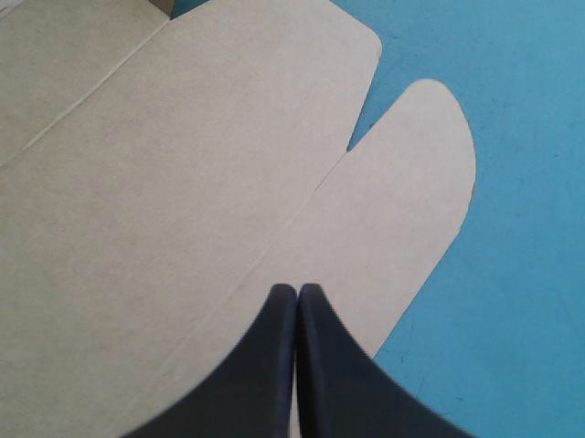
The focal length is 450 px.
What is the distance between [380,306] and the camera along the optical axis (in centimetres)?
31.5

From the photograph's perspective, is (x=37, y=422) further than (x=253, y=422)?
Yes

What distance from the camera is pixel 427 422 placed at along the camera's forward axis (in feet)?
0.21

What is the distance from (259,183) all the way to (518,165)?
0.707ft

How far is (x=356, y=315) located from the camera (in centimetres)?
31.0

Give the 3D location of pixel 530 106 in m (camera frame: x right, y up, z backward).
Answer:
(0.211, 0.081, -0.403)

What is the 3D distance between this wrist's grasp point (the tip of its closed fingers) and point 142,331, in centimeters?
20.0

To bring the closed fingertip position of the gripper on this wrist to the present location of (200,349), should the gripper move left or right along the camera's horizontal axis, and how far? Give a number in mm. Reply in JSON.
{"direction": "left", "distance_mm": 59}

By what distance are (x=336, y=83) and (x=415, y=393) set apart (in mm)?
248

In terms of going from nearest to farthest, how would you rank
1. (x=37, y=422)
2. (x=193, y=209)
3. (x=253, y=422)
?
(x=253, y=422) < (x=37, y=422) < (x=193, y=209)

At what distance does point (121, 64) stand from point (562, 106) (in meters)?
0.38

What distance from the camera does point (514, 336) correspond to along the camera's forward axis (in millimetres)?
318

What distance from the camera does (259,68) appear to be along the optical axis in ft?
1.26

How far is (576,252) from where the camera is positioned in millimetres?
349

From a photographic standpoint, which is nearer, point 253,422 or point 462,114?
point 253,422

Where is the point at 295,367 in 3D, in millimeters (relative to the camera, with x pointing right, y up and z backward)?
(1, -39, -103)

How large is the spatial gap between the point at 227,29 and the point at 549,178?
0.983 ft

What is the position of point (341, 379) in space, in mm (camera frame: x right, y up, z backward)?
(8, -30, -76)

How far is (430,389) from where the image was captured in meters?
0.30

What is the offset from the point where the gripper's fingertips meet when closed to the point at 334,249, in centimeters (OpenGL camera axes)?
(3.0, -0.6, -20.5)

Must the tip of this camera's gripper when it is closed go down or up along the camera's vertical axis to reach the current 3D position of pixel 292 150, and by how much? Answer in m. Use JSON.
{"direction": "up", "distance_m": 0.070}

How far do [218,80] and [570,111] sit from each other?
0.31 m

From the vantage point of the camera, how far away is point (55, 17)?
1.254 feet

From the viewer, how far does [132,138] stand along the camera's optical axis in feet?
1.13

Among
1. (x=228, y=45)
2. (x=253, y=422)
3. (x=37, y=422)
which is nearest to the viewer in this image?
(x=253, y=422)

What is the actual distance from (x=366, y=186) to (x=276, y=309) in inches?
10.22
